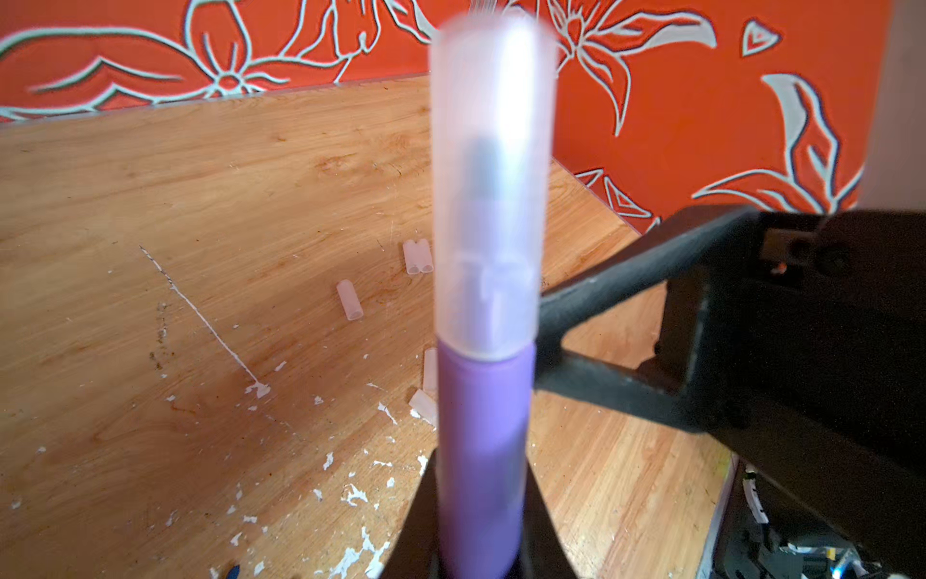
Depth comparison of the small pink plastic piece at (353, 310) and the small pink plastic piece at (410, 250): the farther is the small pink plastic piece at (410, 250).
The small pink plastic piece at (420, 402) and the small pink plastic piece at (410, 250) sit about 0.161m from each other.
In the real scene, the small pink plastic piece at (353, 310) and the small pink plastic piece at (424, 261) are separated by 0.095m, point to point.
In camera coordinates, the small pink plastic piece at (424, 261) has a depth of 0.369m.
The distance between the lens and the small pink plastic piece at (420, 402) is 0.289m.
